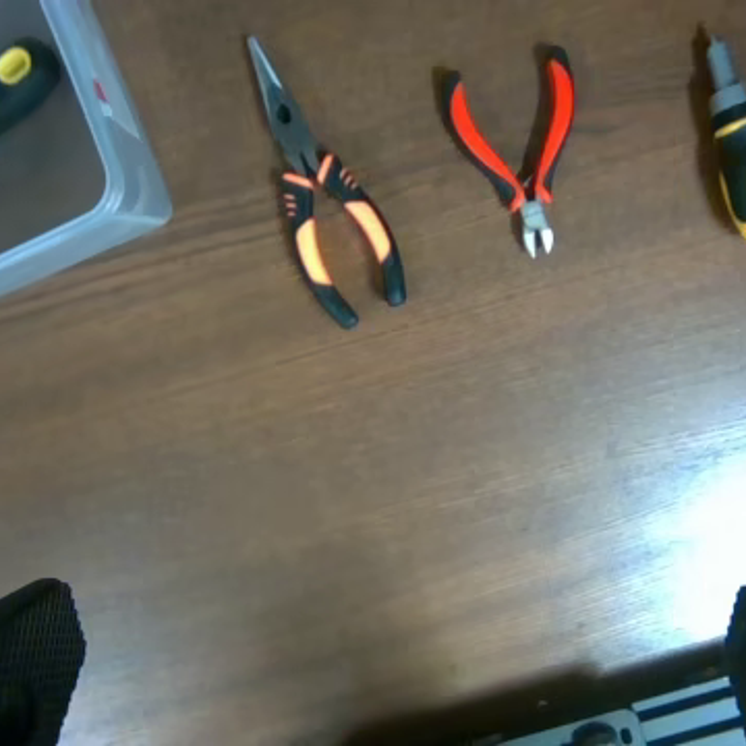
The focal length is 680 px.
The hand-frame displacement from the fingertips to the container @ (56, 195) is 0.20 m to the left, 0.00 m up and 0.32 m forward.
